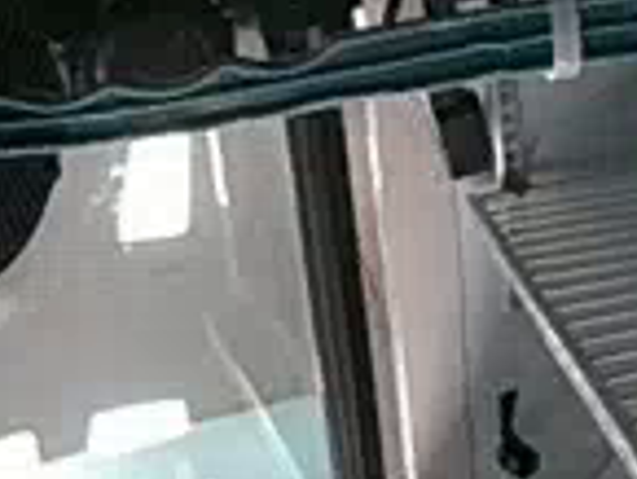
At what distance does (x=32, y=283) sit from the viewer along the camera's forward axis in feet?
2.154

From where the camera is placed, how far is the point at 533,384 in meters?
0.657

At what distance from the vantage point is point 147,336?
68.0 cm

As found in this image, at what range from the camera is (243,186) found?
0.643 m

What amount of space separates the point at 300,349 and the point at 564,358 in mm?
287

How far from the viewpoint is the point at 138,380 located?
691 millimetres

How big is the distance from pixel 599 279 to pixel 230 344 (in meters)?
0.278

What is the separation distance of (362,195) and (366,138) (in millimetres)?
41

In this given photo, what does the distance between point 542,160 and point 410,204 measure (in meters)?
0.091

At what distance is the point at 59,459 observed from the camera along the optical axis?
70.7cm

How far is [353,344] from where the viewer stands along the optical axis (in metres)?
0.660

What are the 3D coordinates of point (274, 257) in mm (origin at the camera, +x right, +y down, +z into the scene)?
(-29, 11, 666)

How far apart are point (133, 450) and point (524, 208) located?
1.089ft

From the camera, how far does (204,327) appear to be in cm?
68.1

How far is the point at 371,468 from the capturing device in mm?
702

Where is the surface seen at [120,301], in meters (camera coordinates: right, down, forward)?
(-0.134, 0.041, 0.668)

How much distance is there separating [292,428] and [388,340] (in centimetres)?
11.0

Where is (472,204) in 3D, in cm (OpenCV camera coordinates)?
(9.7, -2.3, 59.7)
